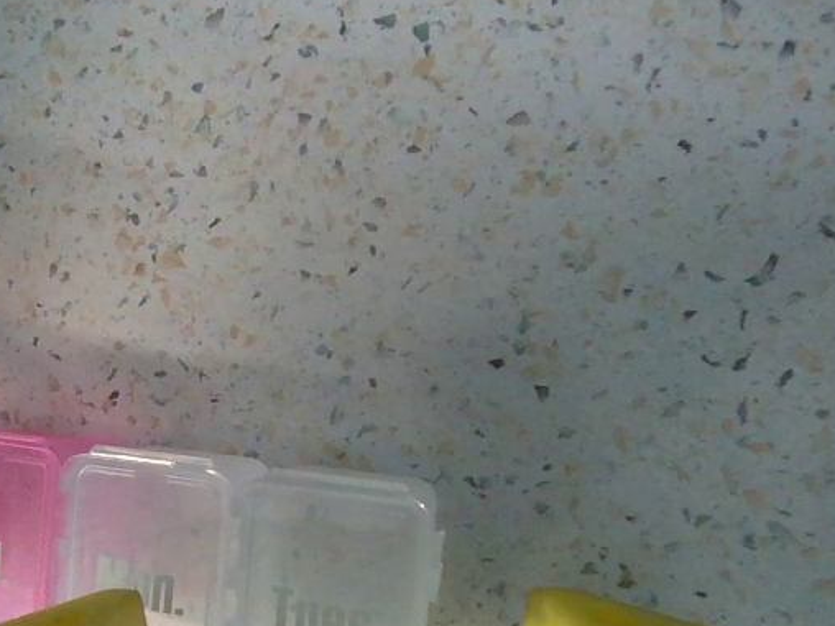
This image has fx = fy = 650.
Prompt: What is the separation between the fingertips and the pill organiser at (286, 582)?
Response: 0.9 cm

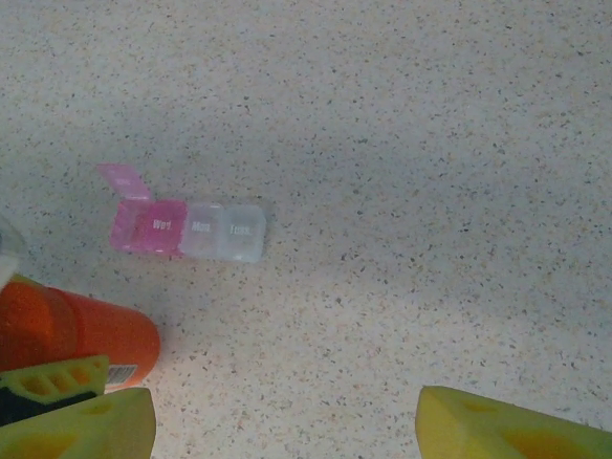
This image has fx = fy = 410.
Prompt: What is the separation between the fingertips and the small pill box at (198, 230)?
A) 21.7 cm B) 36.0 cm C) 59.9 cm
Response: A)

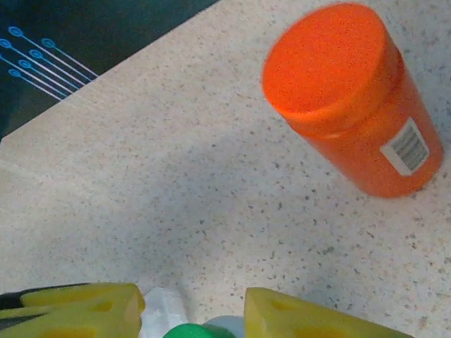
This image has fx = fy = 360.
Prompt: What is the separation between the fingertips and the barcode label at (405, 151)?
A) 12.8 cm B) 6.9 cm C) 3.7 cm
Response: A)

